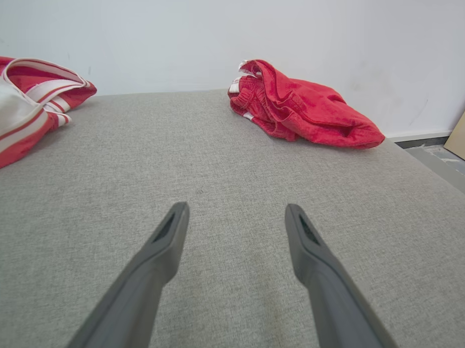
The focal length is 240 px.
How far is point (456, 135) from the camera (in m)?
0.97
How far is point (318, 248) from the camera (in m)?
0.08
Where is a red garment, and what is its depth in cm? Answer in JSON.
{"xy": [297, 107], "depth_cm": 26.4}
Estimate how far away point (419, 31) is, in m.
0.69
